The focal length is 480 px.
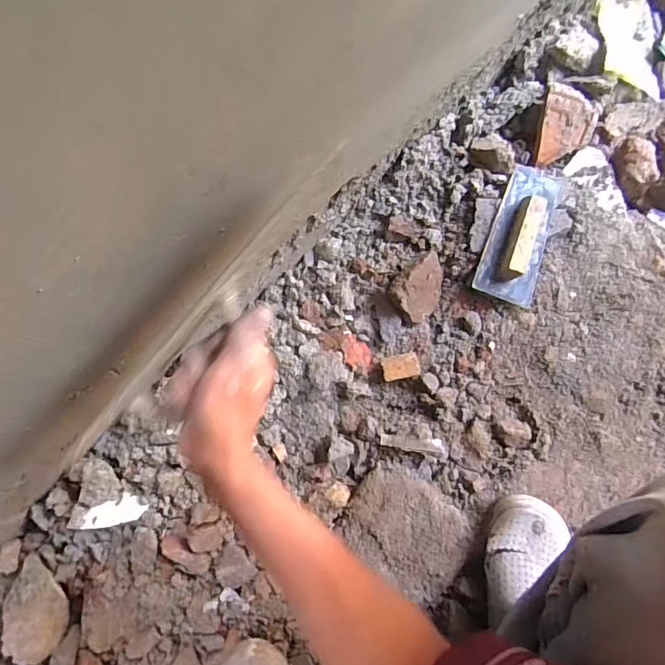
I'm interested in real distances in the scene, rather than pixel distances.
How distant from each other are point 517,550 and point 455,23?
21.47 inches

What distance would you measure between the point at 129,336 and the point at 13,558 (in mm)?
429

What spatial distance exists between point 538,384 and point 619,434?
111mm

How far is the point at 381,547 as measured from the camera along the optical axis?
0.580 m

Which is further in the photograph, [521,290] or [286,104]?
[521,290]

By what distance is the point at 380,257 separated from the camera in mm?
664

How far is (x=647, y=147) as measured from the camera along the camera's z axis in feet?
2.185

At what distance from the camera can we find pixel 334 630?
0.324 metres

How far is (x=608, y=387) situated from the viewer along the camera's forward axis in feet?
2.009

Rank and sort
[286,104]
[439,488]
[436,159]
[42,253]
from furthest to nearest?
[436,159]
[439,488]
[286,104]
[42,253]

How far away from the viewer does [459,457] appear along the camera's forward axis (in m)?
0.599

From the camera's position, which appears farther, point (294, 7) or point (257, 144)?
point (257, 144)

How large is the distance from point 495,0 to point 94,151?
427mm

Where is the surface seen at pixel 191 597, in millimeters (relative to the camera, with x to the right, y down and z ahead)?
(-177, 331, 595)

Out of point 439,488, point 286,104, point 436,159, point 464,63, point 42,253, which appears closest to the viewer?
point 42,253

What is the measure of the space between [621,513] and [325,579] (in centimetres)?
19.1

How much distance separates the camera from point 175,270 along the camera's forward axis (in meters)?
0.394

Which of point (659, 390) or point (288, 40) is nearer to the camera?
point (288, 40)

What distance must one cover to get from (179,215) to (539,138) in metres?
0.564

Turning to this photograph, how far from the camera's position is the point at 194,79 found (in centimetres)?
26.1

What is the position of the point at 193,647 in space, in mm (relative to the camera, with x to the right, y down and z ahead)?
(-172, 391, 591)

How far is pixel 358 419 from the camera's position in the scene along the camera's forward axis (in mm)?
617

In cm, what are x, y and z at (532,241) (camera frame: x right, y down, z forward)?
(25.6, -11.7, 60.9)
